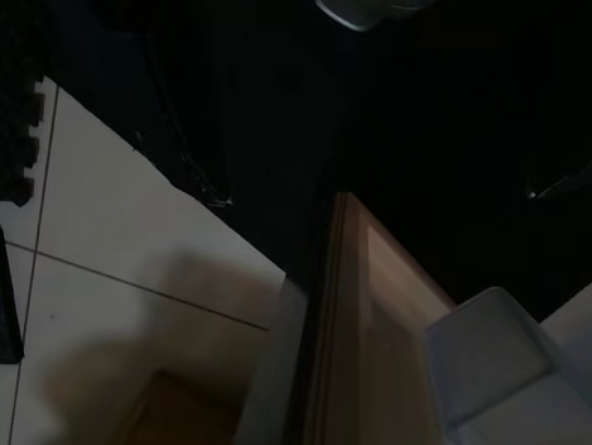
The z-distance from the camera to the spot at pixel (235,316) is 710 millimetres.
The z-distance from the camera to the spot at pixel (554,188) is 94 millimetres.
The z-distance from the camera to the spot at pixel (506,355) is 246 millimetres.
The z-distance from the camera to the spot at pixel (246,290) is 691 millimetres.
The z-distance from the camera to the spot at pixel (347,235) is 445 millimetres.
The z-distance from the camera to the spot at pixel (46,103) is 623 millimetres.
